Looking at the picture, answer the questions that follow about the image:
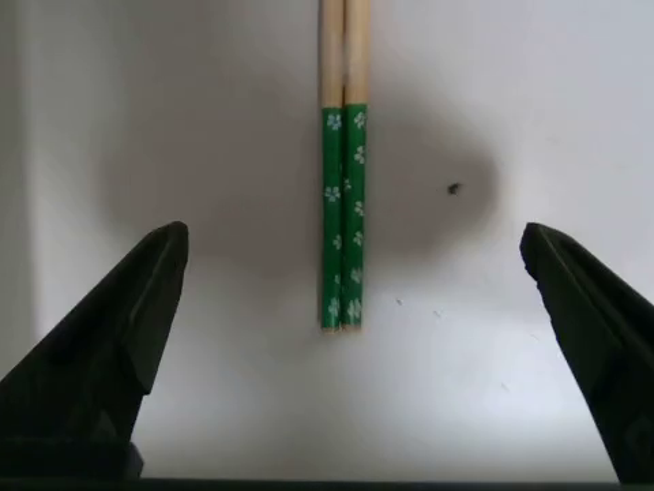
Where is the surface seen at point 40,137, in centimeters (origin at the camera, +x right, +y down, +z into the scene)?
(-9.1, -3.4, 14.0)

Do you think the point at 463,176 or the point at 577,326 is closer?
the point at 577,326

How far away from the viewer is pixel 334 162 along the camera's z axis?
147 millimetres

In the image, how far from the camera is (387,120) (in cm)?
15.3

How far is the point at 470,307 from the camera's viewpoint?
0.166 meters

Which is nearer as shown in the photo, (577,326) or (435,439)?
(577,326)

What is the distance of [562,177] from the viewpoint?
16.2 cm

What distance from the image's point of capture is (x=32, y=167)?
140 mm

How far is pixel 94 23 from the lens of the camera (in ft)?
0.444

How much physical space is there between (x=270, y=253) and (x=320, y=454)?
0.265ft

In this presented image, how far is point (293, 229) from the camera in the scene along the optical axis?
0.155m

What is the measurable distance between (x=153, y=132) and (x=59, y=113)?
0.029 m

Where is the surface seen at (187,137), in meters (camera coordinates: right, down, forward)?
(-0.046, -0.036, 0.146)

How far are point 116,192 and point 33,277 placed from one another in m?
0.039

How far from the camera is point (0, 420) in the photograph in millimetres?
66

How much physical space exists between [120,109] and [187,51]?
28mm

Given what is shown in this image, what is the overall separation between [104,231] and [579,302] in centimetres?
14.1

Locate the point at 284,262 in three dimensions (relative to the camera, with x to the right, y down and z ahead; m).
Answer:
(-0.015, 0.006, 0.156)

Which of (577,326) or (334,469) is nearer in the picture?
(577,326)

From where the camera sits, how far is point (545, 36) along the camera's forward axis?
155 mm

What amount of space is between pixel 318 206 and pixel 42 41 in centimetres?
9.9
